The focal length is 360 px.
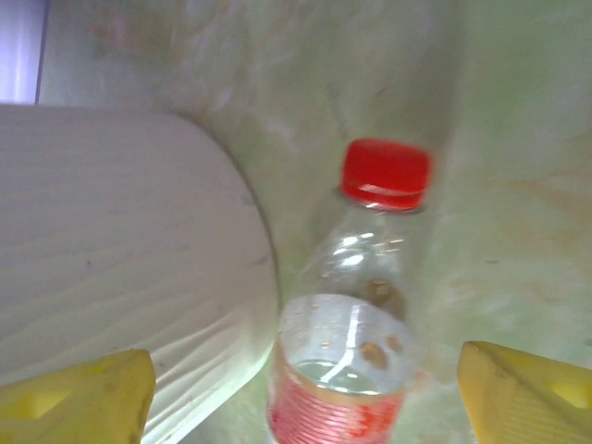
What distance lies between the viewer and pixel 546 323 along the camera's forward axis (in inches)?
5.19

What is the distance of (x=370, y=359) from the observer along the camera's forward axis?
13.7 cm

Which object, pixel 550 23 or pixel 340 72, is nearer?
pixel 550 23

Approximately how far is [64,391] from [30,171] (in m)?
0.105

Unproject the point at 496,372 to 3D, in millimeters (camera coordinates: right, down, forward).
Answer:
(42, 32, 76)

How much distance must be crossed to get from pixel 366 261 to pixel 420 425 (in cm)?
9.5

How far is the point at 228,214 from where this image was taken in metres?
0.192

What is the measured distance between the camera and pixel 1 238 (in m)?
0.121

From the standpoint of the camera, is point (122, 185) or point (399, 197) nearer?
point (399, 197)

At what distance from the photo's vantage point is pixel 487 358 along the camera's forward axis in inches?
3.10

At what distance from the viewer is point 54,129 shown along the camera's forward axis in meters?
0.159

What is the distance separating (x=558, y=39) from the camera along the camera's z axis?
11.2 cm

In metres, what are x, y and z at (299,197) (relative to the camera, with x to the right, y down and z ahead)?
(0.000, -0.014, 0.195)

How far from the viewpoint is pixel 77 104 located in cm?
35.1

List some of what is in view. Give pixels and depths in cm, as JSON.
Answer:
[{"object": "bottle", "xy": [356, 342], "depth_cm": 13.9}, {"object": "bin wall", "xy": [120, 268], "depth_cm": 14.5}]

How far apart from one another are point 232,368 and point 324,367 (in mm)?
87

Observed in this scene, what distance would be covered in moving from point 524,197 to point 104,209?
0.164 m

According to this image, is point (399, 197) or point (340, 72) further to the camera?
point (340, 72)
